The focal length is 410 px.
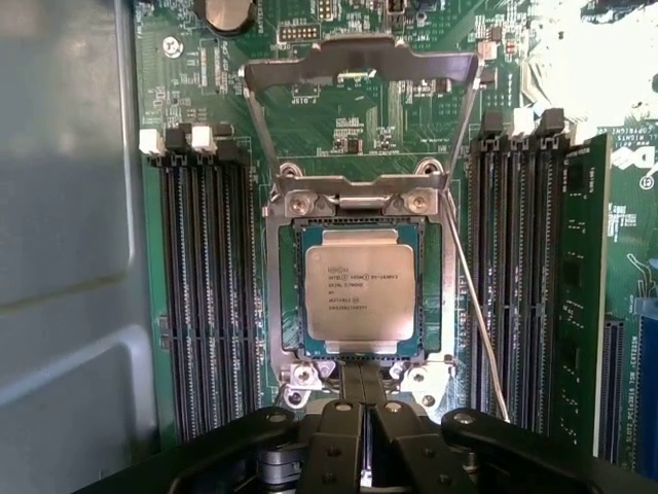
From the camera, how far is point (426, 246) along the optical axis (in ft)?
0.538

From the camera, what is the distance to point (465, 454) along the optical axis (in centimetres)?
9.3

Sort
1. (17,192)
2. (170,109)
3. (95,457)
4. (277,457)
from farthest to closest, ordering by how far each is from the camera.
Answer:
1. (170,109)
2. (95,457)
3. (17,192)
4. (277,457)

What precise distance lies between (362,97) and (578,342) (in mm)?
122

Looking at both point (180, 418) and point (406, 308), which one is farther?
point (180, 418)

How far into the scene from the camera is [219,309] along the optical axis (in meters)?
0.172

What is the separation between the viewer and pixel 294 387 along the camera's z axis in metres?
0.170

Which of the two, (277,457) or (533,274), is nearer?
(277,457)

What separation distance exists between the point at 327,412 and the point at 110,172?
0.122 meters

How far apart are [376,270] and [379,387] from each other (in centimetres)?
4.9

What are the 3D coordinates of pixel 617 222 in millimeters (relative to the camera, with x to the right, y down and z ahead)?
(114, -11, 158)

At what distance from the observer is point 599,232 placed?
12.9 cm

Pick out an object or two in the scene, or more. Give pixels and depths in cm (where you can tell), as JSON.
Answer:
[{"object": "green motherboard", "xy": [339, 130], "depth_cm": 16.3}, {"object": "thin wire lever", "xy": [478, 320]}, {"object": "load plate", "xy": [361, 59], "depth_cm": 9.9}, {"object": "cpu", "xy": [361, 288], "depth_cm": 16.1}]

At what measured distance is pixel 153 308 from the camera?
0.177m

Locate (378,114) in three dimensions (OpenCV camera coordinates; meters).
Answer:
(0.020, -0.055, 0.161)

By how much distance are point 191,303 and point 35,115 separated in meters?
0.087

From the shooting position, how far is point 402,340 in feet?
0.534

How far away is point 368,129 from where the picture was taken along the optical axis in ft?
0.533
